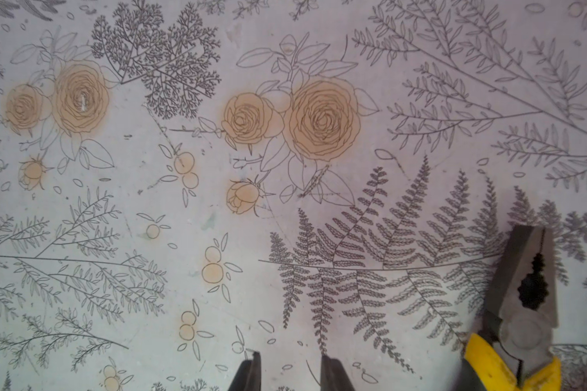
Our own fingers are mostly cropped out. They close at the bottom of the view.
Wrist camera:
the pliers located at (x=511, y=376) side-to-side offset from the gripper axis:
Right by 9.6 cm
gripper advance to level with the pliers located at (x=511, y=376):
1.4 cm
